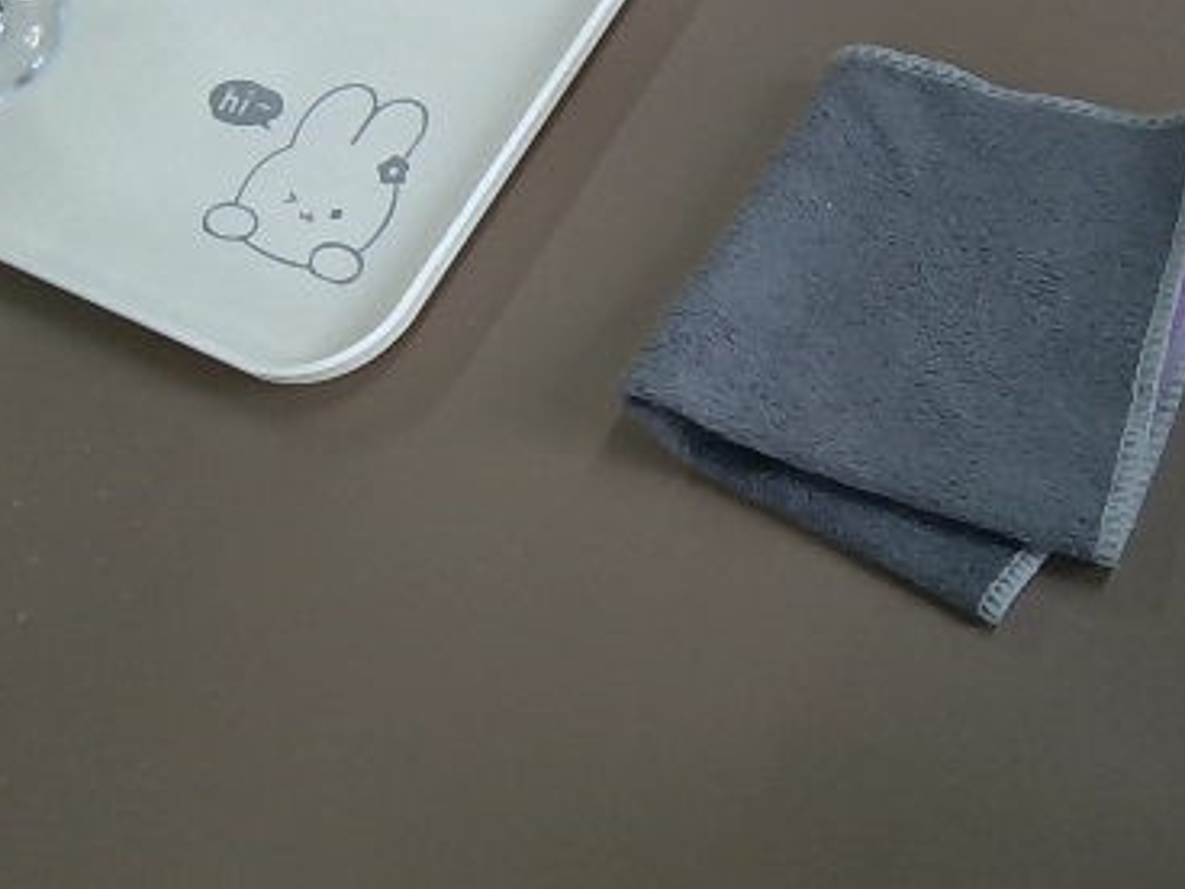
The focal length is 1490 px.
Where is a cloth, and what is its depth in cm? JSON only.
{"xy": [932, 349], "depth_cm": 36.5}
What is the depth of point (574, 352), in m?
0.397
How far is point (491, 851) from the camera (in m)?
0.343
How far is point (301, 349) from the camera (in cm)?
41.4
